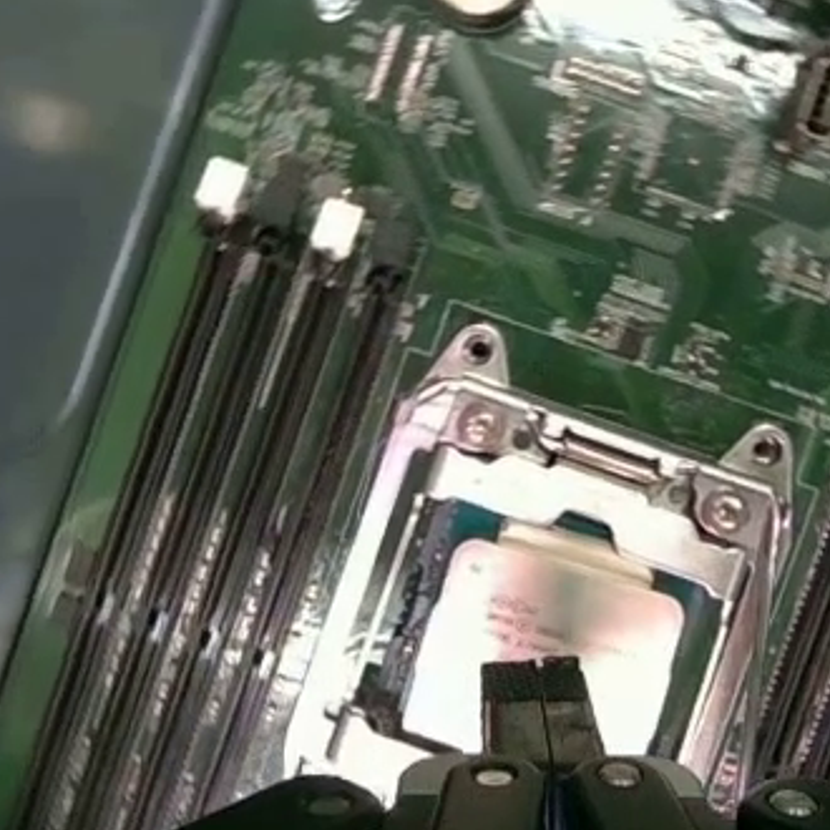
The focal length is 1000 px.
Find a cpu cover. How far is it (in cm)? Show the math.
Location: (564, 471)
Edges: (359, 535), (758, 649)
Apparent size = √((758 - 359)² + (649 - 535)²) = 415 px
Actual size ≈ 7.5 cm
Depth = focal length · actual size / apparent size = 1000 · 7.5 / 415 = 18.1 cm
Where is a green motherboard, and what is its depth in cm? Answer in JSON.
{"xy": [687, 197], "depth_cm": 18.4}
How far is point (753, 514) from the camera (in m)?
0.180
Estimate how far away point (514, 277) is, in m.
0.184
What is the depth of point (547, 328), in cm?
18.4
